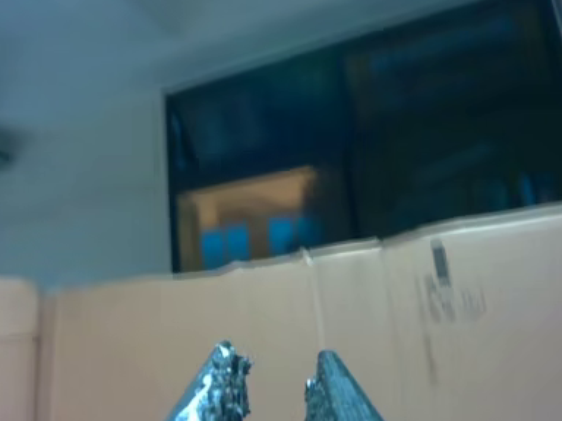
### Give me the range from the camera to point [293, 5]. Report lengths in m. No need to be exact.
Around 2.6 m

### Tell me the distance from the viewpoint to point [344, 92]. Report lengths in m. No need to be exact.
Around 2.7 m

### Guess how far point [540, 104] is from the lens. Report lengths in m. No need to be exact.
Around 2.3 m

